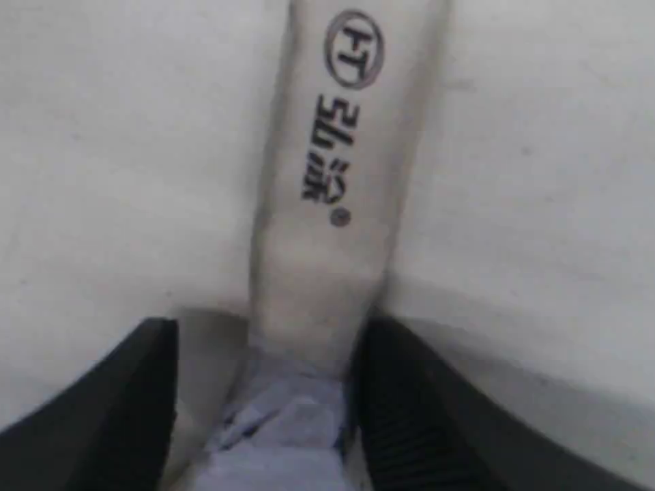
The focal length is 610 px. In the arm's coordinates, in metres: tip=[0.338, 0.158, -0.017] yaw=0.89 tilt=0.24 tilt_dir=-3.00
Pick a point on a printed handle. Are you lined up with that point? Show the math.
Printed handle: pixel (329, 171)
Where the gripper would land: (273, 364)
Gap right in the image: about 0.011 m
Gap up in the image: about 0.039 m
Image right, in the arm's axes = (cos(yaw), sin(yaw)) = (cos(0.89), sin(0.89)) = (0.629, 0.777)
Image up, in the arm's axes = (-sin(yaw), cos(yaw)) = (-0.777, 0.629)
Move = gap right * image right + gap up * image up = 0.011 * (0.629, 0.777) + 0.039 * (-0.777, 0.629) = (-0.023, 0.033) m
Goal = tip + move = (0.338, 0.158) + (-0.023, 0.033) = (0.315, 0.191) m
Distance to move = sqrt((-0.023)^2 + 0.033^2) = 0.040 m
Lined up (within 0.02 m)? 0.040 >= 0.02, so no
